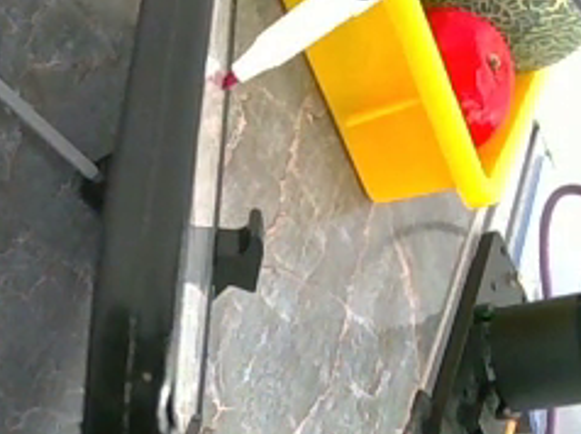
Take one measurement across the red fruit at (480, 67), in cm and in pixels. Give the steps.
Physical size ≈ 6.0 cm
Edges: (460, 11), (501, 126)
Apparent size = √((501 - 460)² + (126 - 11)²) = 122 px
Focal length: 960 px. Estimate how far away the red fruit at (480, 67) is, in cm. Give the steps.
Depth = focal length · physical size / apparent size = 960 · 6.0 / 122 = 47.2 cm
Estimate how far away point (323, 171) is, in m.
0.459
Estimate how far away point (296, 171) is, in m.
0.438
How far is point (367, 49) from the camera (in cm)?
44.1
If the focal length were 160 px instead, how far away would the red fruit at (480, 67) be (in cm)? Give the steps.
Depth = focal length · physical size / apparent size = 160 · 6.0 / 122 = 7.9 cm
